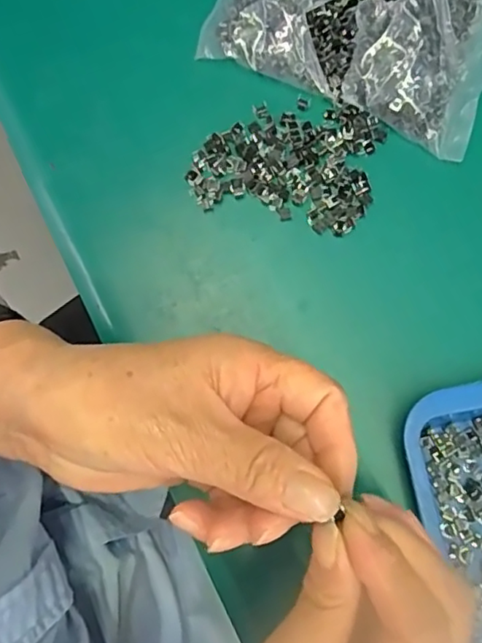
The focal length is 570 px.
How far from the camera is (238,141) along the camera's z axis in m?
0.326

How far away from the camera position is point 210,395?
0.660ft

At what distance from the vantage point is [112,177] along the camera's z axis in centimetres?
34.0

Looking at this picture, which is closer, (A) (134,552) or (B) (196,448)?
(B) (196,448)

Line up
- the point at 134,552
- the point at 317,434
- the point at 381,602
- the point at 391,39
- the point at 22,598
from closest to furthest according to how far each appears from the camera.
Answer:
the point at 381,602, the point at 317,434, the point at 22,598, the point at 391,39, the point at 134,552

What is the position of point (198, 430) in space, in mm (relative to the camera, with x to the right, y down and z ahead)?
(-14, 37, 196)

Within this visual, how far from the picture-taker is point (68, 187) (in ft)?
1.118

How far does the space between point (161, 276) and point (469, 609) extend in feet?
0.700

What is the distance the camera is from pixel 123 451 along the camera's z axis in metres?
0.195

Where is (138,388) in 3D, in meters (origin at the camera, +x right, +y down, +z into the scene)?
(-0.035, 0.023, 0.200)

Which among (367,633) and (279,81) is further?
(279,81)

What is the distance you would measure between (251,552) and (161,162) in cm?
22.5

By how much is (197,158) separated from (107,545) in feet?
0.801

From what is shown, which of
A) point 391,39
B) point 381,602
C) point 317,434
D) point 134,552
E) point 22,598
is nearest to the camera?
point 381,602

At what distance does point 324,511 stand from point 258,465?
2.7cm

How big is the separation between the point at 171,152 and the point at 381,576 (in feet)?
0.814

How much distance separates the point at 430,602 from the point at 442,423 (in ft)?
0.417

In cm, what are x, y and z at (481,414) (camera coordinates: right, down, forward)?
(12.3, 4.7, 29.2)

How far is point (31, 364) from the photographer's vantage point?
215mm

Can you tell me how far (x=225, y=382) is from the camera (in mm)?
206

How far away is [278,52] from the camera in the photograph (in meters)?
0.323

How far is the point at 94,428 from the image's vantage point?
19.8 cm

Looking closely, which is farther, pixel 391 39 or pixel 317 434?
pixel 391 39
